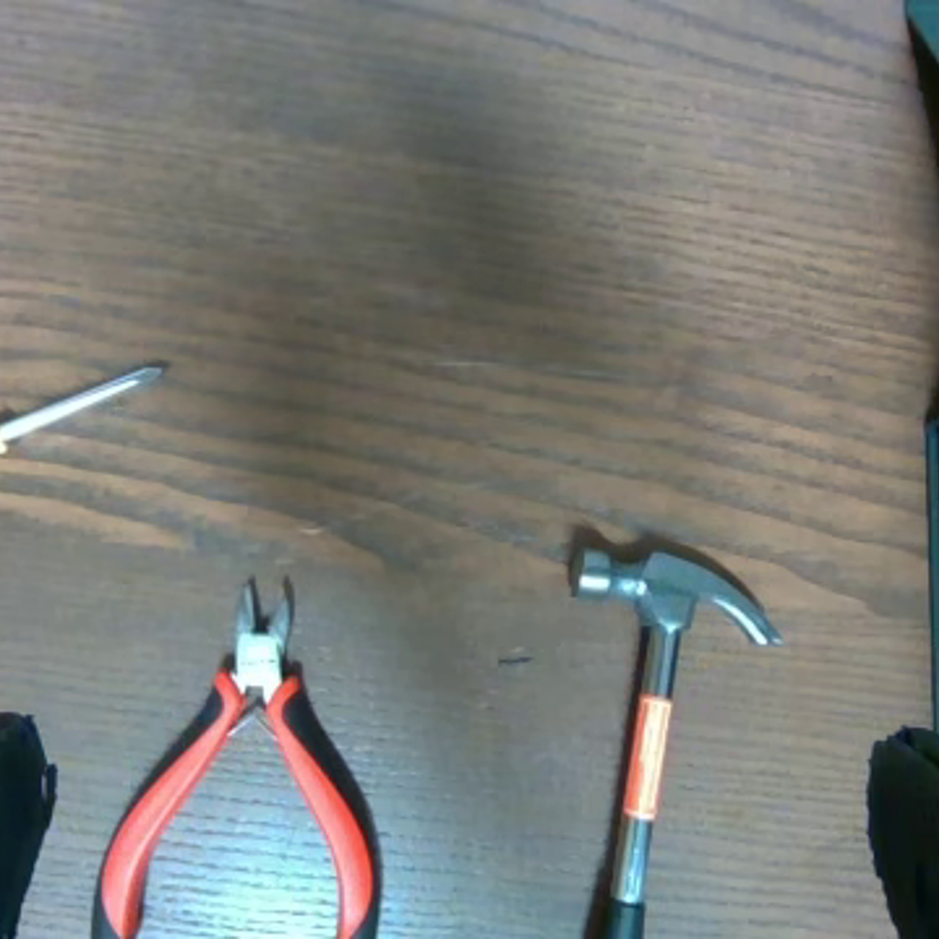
lateral move to align with the hammer at (661, 582)	Right: 2.5 in.
sideways offset of the pliers at (256, 682) from fingertips	Left: 2.4 in.
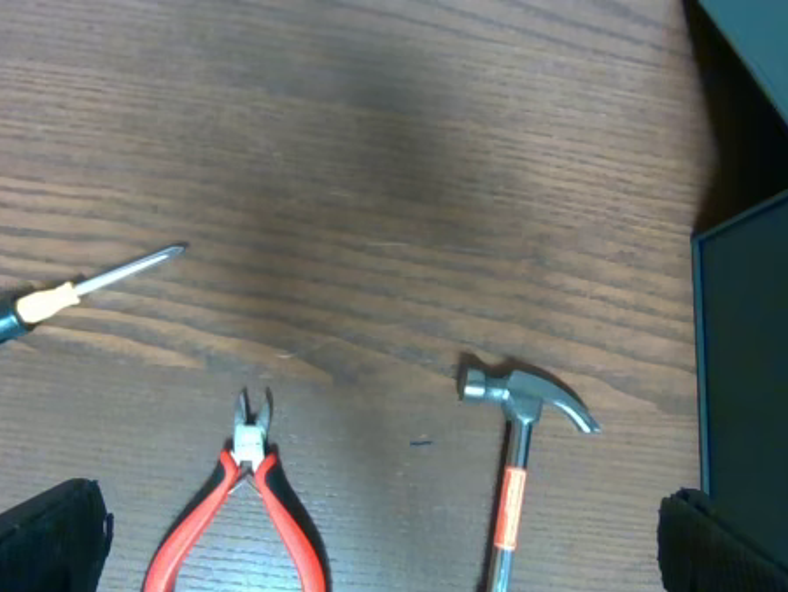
lateral move to align with the hammer at (524, 391)	Right: 2.6 in.
sideways offset of the pliers at (247, 458) from fingertips	Left: 2.3 in.
